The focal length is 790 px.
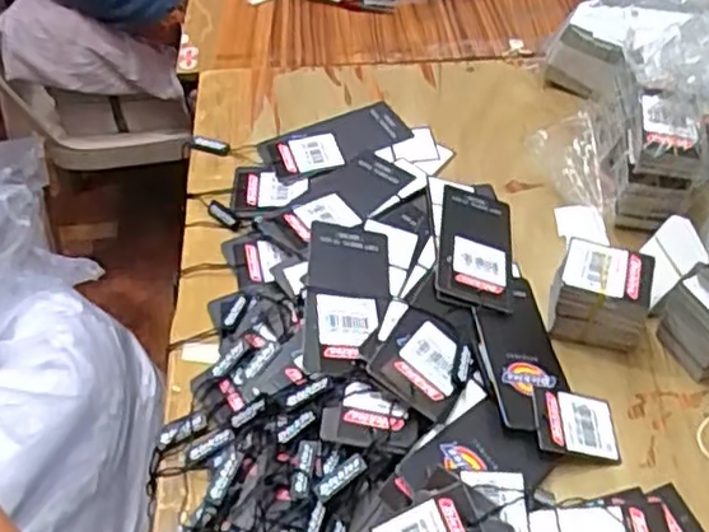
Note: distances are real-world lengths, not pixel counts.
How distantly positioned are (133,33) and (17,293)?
1.292 feet

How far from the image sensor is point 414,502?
0.39 metres

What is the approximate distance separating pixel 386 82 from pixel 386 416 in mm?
317

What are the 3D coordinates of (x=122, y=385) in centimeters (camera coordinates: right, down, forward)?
(-29.4, 15.0, 106.1)

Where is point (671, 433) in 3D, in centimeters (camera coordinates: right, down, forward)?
(17.8, 9.4, 44.2)

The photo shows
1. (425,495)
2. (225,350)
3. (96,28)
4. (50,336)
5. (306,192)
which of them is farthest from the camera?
(96,28)

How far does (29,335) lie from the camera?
1.02 metres

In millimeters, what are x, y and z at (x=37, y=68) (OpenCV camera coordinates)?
(-473, -298, 1209)

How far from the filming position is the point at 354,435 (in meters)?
0.41

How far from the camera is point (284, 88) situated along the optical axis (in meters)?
0.63

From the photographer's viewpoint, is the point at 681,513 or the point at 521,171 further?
the point at 521,171

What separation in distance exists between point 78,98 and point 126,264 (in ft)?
1.51

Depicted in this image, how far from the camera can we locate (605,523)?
39.4cm

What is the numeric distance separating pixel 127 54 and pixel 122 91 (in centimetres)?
7.1

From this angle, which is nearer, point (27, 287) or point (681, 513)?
point (681, 513)

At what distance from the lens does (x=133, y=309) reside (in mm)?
1611

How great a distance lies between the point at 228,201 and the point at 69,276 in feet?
2.13

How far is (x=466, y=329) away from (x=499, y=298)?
0.118 feet

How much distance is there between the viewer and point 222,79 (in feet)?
2.10

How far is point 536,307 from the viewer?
1.619 feet

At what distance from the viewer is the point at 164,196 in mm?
1828

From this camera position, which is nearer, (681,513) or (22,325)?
(681,513)

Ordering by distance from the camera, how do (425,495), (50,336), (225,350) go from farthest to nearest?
(50,336)
(225,350)
(425,495)
